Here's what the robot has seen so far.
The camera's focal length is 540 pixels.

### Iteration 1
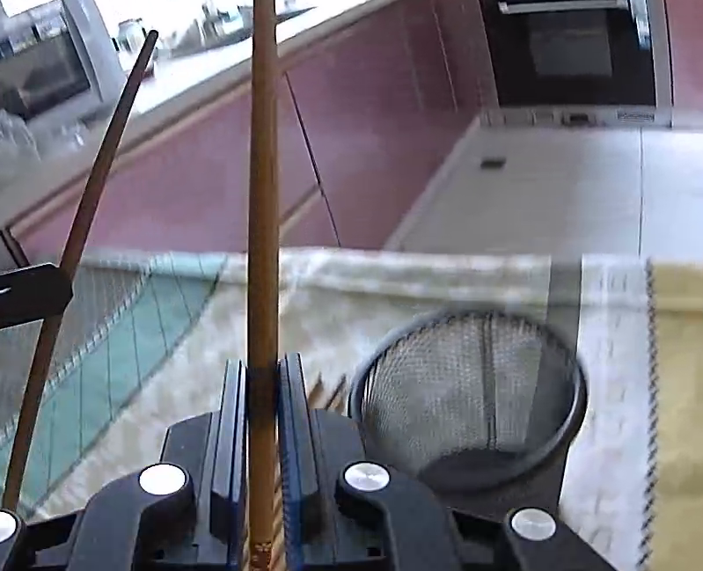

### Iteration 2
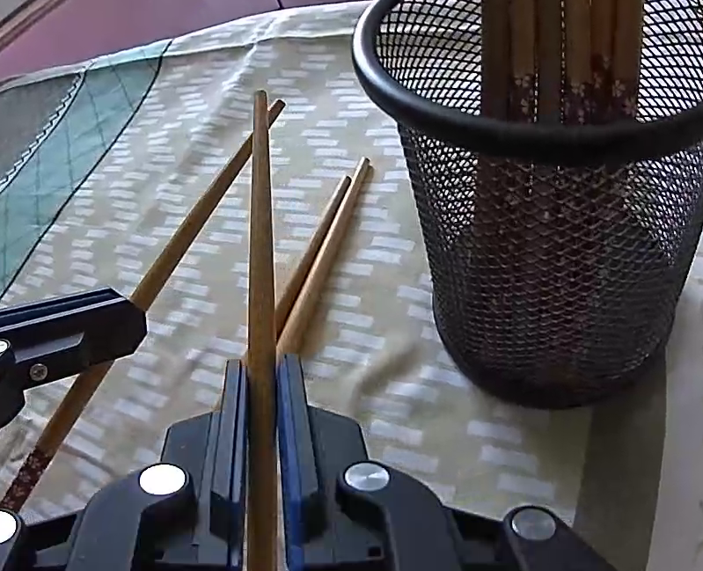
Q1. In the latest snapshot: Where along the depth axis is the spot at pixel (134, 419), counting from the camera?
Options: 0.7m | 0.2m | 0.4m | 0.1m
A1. 0.2m

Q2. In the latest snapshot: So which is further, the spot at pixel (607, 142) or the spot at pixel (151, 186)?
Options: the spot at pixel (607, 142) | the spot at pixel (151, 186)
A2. the spot at pixel (151, 186)

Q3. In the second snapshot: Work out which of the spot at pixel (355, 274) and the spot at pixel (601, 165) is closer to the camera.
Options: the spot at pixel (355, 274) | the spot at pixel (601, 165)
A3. the spot at pixel (601, 165)

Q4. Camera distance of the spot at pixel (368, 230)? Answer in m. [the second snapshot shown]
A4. 0.2m

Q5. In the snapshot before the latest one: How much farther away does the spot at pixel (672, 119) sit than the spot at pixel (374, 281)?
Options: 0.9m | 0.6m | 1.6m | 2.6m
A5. 1.6m

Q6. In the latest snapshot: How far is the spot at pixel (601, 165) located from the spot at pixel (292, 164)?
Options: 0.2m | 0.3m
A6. 0.2m

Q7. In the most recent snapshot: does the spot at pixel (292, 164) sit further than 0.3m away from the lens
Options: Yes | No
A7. No

